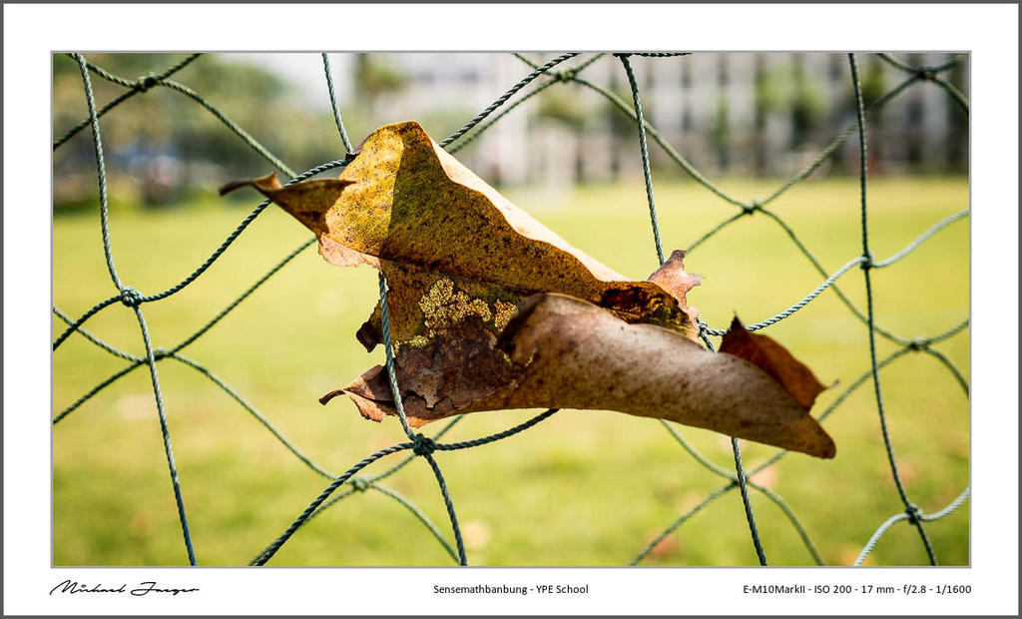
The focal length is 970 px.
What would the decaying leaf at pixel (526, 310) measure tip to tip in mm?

Around 200 mm

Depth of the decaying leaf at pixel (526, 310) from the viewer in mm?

Around 288 mm

